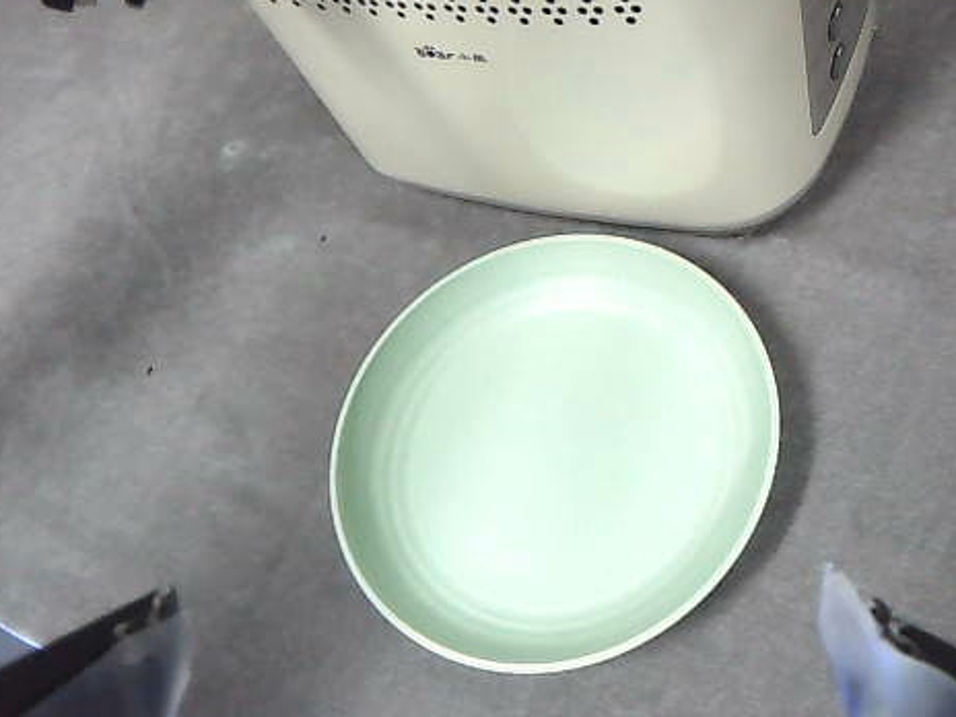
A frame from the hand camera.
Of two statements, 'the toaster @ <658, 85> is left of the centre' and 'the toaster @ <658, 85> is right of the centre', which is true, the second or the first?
The second.
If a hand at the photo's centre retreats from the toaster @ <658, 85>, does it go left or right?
Left.
